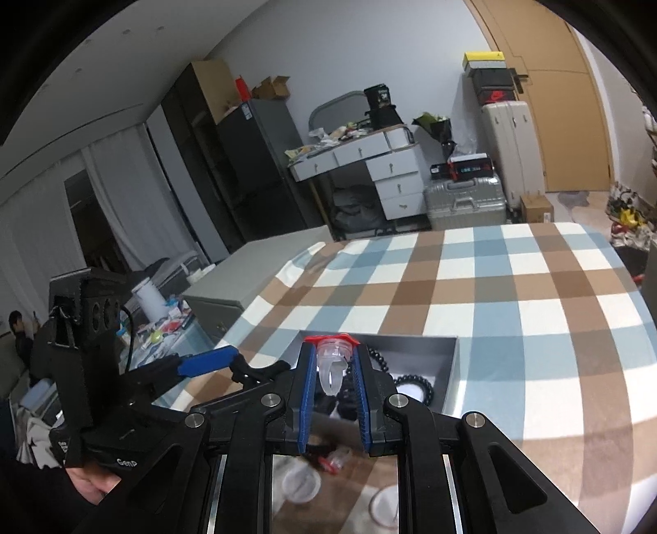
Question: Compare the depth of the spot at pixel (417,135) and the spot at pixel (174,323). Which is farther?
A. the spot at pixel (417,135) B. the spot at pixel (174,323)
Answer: A.

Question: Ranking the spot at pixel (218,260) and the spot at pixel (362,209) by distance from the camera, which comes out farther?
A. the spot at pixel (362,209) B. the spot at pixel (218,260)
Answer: B.

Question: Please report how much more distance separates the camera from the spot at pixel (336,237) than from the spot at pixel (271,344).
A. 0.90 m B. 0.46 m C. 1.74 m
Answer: C.

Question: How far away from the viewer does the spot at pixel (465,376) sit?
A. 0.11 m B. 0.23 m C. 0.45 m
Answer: B.

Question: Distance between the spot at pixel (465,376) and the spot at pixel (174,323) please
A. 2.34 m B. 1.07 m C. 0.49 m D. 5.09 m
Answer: B.

